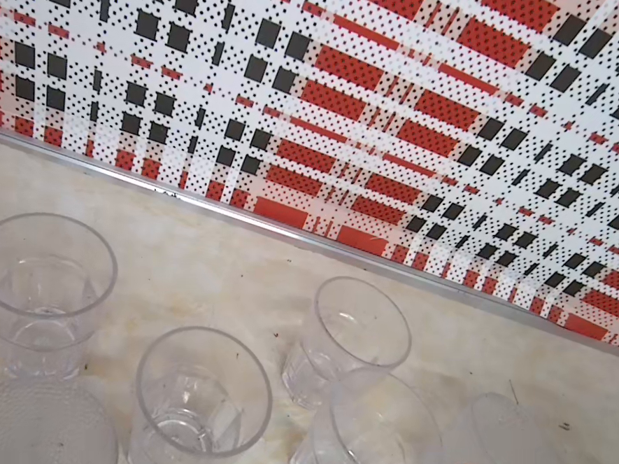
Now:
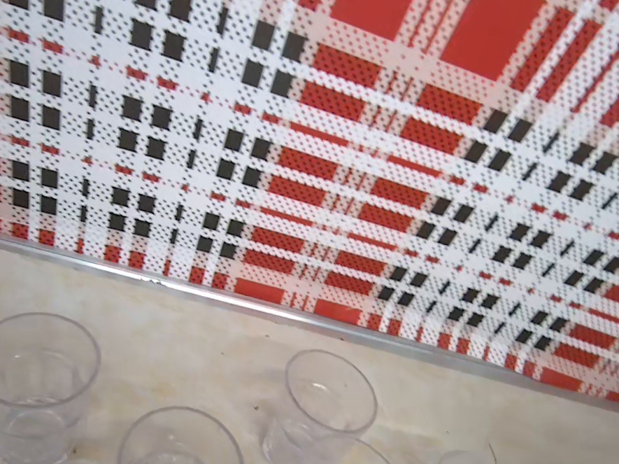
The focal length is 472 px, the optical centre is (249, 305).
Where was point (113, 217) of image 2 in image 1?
[127, 117]
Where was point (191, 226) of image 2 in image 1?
[213, 134]
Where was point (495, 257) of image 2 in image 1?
[540, 191]
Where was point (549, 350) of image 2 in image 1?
[579, 297]
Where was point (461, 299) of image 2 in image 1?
[496, 235]
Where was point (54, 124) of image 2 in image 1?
[64, 0]
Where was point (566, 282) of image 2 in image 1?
[611, 224]
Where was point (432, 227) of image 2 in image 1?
[477, 153]
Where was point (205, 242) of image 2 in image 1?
[227, 154]
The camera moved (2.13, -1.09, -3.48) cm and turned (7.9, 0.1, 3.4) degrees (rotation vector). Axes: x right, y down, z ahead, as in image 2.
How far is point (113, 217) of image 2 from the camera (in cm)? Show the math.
In image 1: (127, 117)
Lens distortion: small, but non-square pixels can throw off triangulation
Depth by eye ≈ 57.3 cm
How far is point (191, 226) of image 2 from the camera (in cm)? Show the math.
In image 1: (213, 134)
Lens distortion: small, but non-square pixels can throw off triangulation
Depth by eye ≈ 58.3 cm
